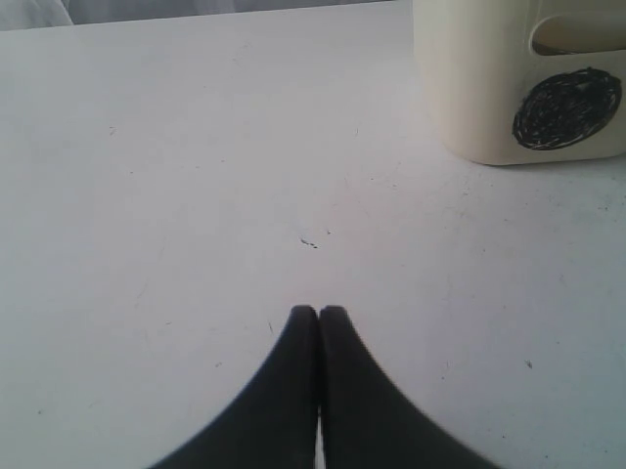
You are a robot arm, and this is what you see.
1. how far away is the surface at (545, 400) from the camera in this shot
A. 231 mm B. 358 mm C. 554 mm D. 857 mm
A
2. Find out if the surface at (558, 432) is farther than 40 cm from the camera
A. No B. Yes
A
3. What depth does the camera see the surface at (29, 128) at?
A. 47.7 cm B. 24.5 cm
A
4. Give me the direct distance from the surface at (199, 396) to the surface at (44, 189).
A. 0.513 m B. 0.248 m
B
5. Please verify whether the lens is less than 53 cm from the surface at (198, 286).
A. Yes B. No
A
